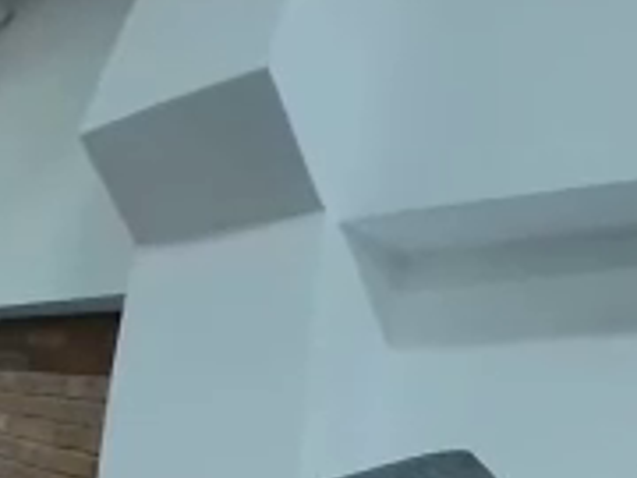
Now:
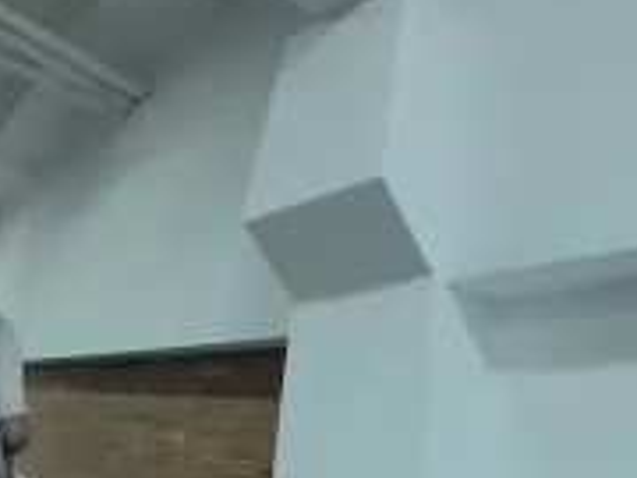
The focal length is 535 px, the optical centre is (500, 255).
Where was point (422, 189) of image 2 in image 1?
[316, 99]
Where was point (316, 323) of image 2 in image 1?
[164, 274]
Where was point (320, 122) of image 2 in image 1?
[196, 10]
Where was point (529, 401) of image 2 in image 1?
[438, 386]
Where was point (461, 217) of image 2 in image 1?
[366, 143]
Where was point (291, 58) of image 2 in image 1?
out of view
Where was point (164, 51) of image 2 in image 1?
out of view
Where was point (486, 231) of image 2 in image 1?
[398, 160]
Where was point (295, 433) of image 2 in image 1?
[126, 419]
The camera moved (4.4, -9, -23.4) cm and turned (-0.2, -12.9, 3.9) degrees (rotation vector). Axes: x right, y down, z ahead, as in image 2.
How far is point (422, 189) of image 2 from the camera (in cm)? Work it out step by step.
In image 1: (316, 99)
Lens distortion: too large to triangulate
Depth by eye ≈ 101.2 cm
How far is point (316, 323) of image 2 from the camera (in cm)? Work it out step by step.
In image 1: (164, 274)
Lens distortion: too large to triangulate
Depth by eye ≈ 114.3 cm
